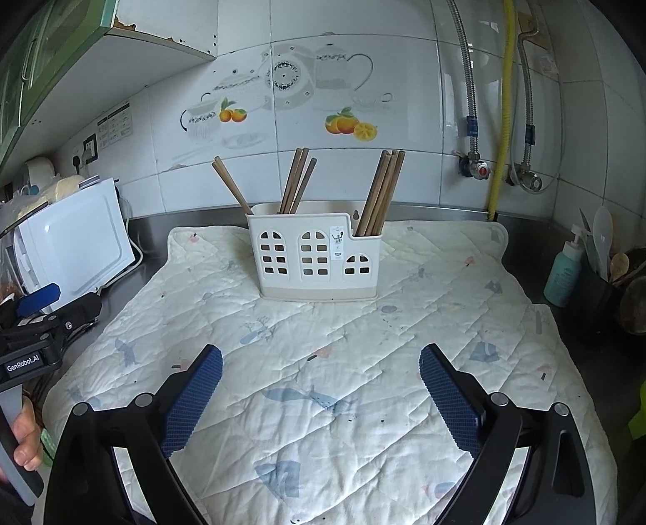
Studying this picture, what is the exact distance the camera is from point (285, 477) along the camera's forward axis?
0.16m

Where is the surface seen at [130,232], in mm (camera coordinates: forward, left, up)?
(598, 565, 98)

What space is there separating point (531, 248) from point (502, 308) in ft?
0.83

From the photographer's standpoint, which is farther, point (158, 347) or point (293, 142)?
point (293, 142)

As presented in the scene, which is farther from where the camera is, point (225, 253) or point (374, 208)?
point (225, 253)

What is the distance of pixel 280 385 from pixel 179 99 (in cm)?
61.5

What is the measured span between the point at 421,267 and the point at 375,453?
0.37 m

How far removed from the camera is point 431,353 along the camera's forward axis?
0.325 ft

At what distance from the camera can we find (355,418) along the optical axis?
0.22m

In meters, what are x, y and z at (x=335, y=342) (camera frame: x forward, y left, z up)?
(0.318, -0.017, -0.103)

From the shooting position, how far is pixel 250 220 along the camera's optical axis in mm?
353

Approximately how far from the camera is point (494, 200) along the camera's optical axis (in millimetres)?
443

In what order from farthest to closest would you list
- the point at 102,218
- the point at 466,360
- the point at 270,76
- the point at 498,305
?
the point at 102,218
the point at 270,76
the point at 498,305
the point at 466,360

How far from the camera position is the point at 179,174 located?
526 millimetres

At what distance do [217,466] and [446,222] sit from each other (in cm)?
53.0

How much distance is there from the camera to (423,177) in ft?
1.53

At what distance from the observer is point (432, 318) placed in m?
0.35

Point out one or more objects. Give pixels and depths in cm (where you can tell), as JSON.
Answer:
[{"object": "teal bottle", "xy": [563, 272]}, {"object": "cream utensil holder", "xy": [316, 260], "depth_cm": 37.0}, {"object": "white microwave", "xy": [74, 243]}, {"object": "quilted mat", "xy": [320, 368], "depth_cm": 28.1}]
